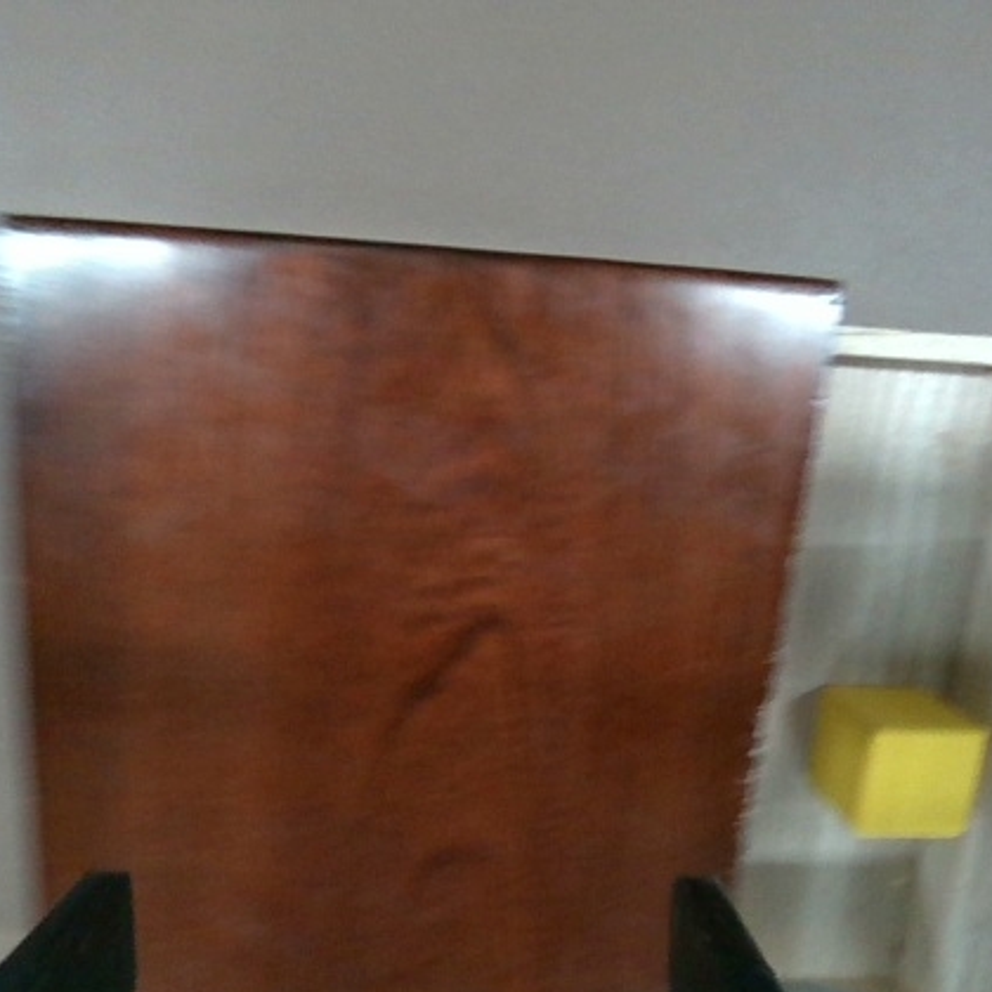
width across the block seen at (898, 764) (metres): 0.072
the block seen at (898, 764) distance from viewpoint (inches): 14.7
